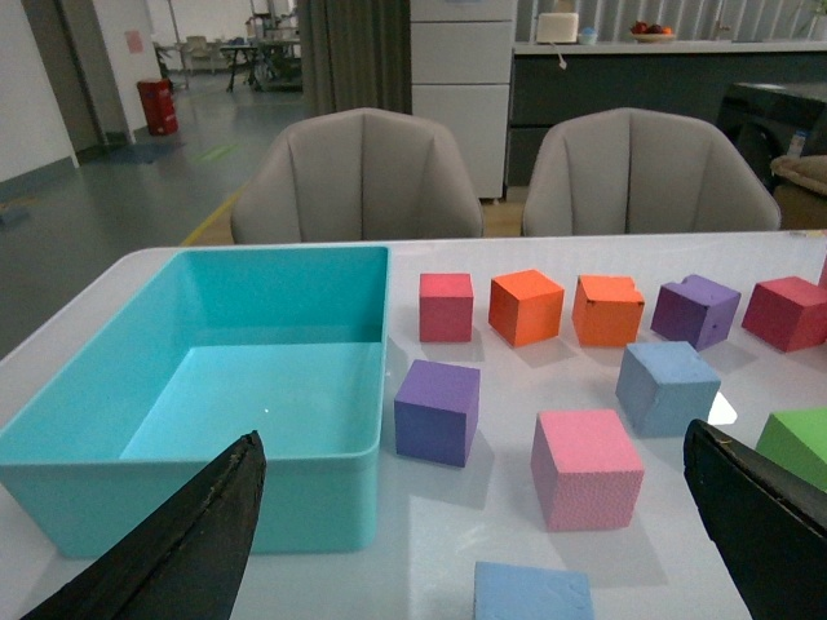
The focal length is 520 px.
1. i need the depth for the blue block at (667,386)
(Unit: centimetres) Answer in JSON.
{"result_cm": 41.9}
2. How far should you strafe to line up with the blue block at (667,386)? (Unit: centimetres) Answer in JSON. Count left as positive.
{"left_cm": -19.9}
